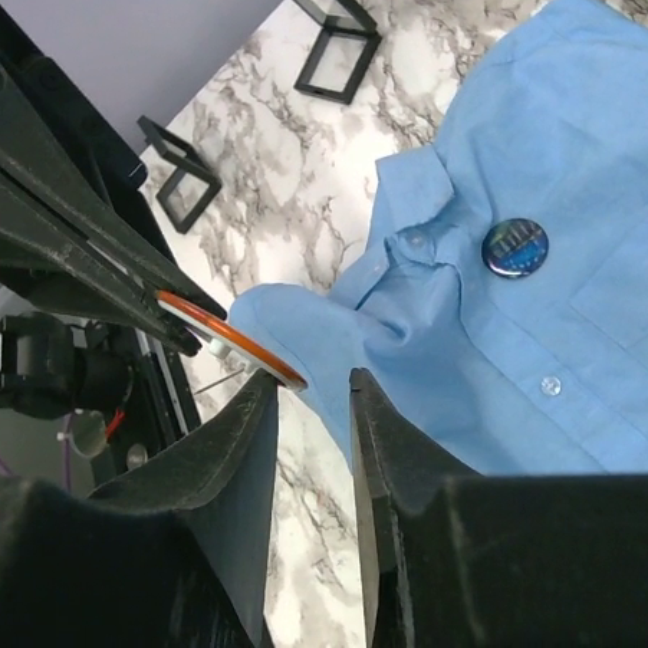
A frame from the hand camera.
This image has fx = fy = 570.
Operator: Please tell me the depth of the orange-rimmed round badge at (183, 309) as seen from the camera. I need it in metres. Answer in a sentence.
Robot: From the lens, the orange-rimmed round badge at (183, 309) is about 0.138 m away.
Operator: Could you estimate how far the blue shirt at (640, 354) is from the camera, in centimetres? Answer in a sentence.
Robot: In this image, the depth of the blue shirt at (640, 354) is roughly 31.9 cm.
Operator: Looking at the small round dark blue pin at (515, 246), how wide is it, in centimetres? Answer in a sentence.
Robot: Side to side, the width of the small round dark blue pin at (515, 246) is about 4.3 cm.
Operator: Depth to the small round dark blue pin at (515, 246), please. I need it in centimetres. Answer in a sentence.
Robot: The distance from the camera to the small round dark blue pin at (515, 246) is 38.1 cm.
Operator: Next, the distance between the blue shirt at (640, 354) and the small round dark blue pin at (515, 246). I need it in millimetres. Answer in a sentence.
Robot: The distance of the blue shirt at (640, 354) from the small round dark blue pin at (515, 246) is about 106 mm.
